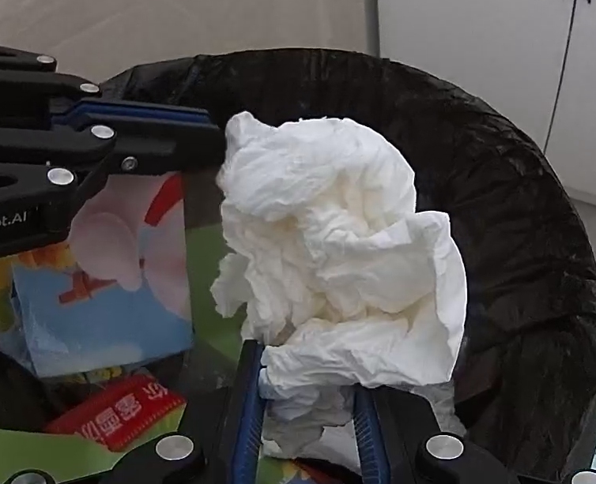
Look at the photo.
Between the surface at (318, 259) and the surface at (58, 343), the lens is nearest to the surface at (318, 259).
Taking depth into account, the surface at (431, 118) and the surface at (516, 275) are 76 mm apart.
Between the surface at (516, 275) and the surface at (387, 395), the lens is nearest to the surface at (387, 395).
